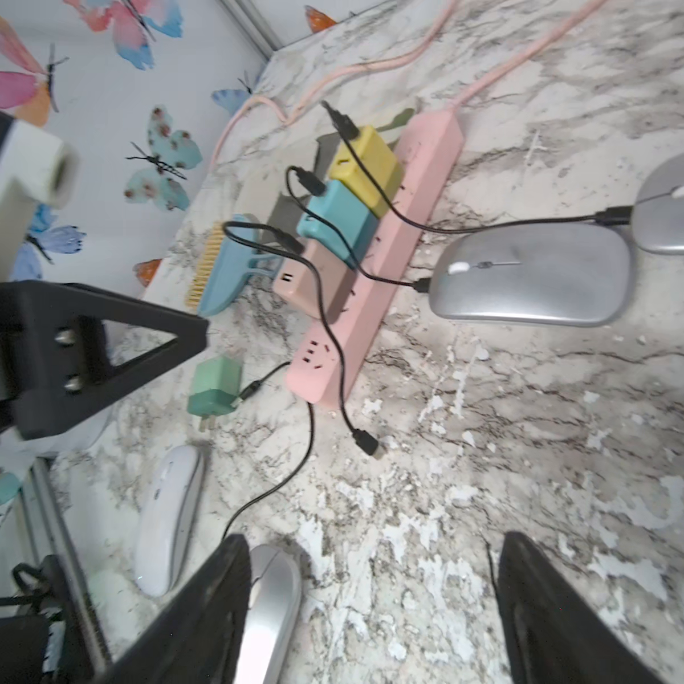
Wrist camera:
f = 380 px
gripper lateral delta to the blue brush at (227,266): Left: 159mm
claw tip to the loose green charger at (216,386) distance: 276mm
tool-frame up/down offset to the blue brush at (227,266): Down: 38mm
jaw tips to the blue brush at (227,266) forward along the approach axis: 366mm
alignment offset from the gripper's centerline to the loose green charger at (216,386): Left: 132mm / down: 97mm
